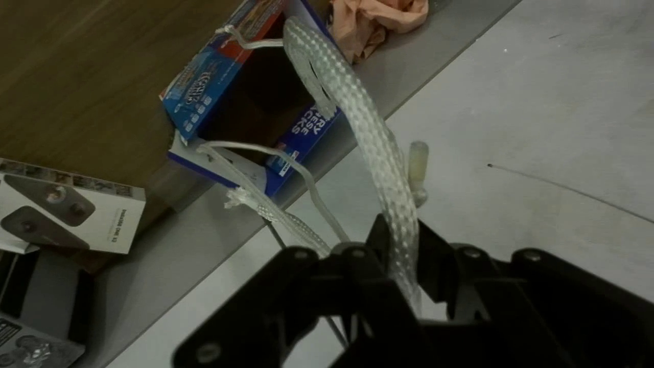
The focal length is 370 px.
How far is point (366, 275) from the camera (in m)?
0.112
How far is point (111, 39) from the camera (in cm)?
59.6
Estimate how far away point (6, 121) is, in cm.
58.1
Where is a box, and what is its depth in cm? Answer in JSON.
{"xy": [64, 208], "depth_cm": 61.3}
